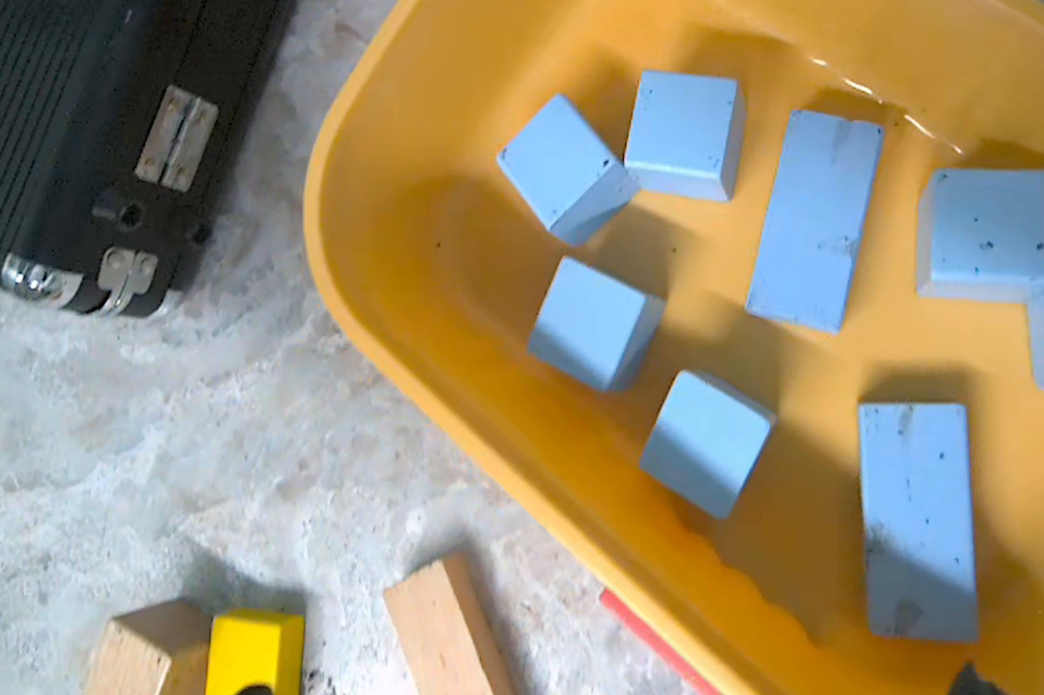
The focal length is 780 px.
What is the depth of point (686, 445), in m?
0.222
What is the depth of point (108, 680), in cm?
26.4
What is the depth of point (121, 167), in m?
0.260
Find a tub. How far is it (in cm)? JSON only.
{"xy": [467, 1], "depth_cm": 24.1}
